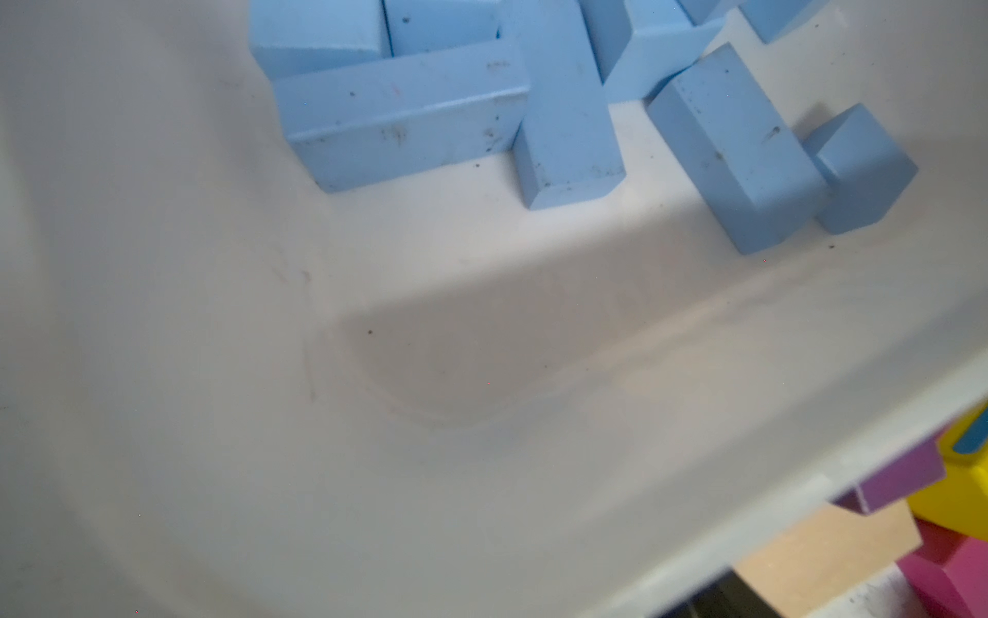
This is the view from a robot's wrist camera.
required lateral move for the blue building block at (x=763, y=187) - right
required lateral move for the white bin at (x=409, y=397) - left
fingers to the blue building block at (x=763, y=187) forward along the gripper's pointing direction - 0.052 meters
wrist cam up-down from the gripper's centerline to the white bin - up 0.019 meters
Camera frame vertical offset sign from the gripper axis for the blue building block at (x=763, y=187) - up
